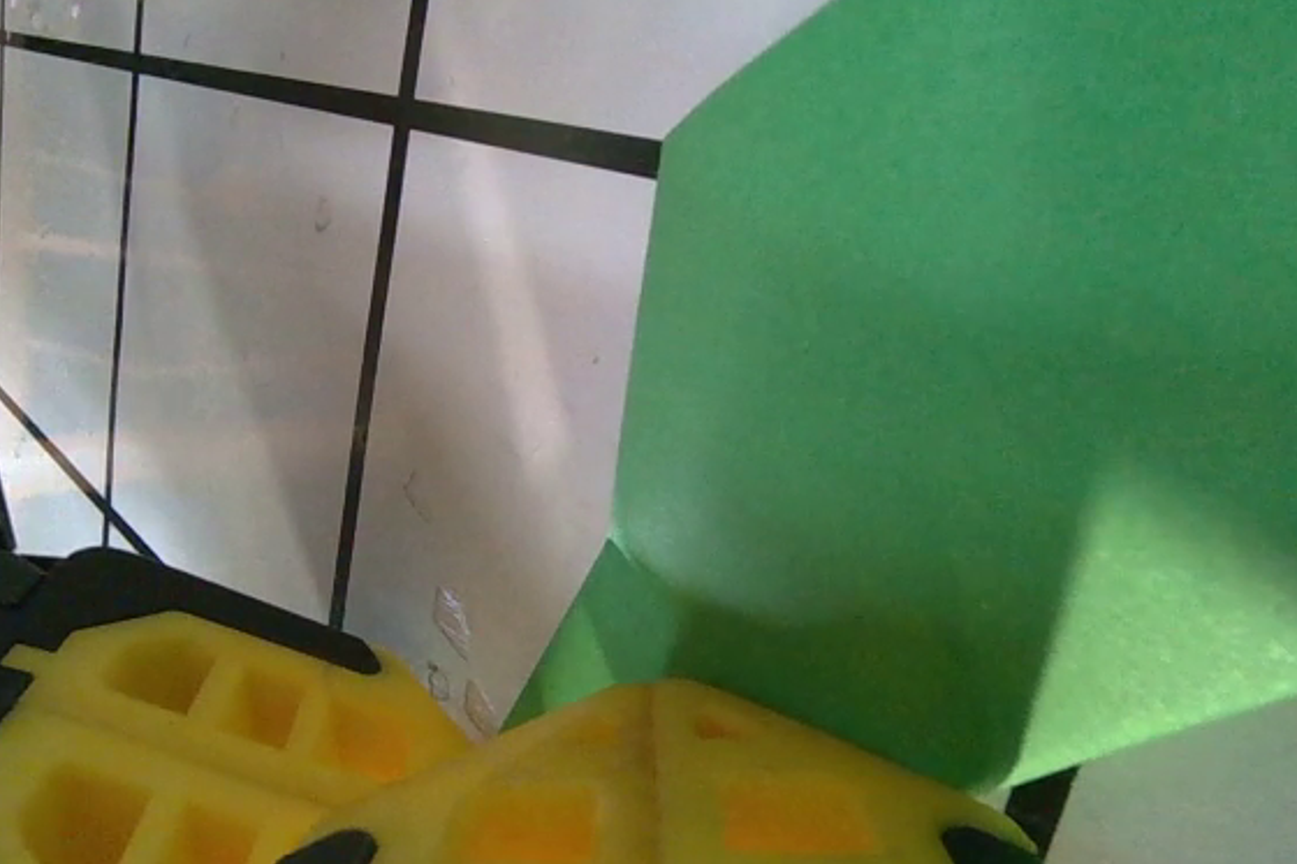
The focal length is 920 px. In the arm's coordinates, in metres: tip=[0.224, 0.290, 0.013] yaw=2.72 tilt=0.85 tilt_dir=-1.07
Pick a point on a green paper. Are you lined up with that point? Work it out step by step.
Green paper: at (980, 295)
Where the gripper would land, going straight down: (679, 722)
Offset right in the image ≈ 0.037 m
Offset up in the image ≈ 0.040 m
Image right, in the arm's axes = (cos(yaw), sin(yaw)) = (cos(2.72), sin(2.72)) = (-0.912, 0.409)
Image up, in the arm's axes = (-sin(yaw), cos(yaw)) = (-0.409, -0.912)
Move = offset right × image right + offset up × image up = 0.037 × (-0.912, 0.409) + 0.040 × (-0.409, -0.912) = (-0.050, -0.021) m
Target = tip + move = (0.224, 0.290) + (-0.050, -0.021) = (0.174, 0.269) m
Length of the move = √((-0.050)² + (-0.021)²) = 0.054 m
Lined up (within 0.02 m)? 0.054 ≥ 0.02, so no
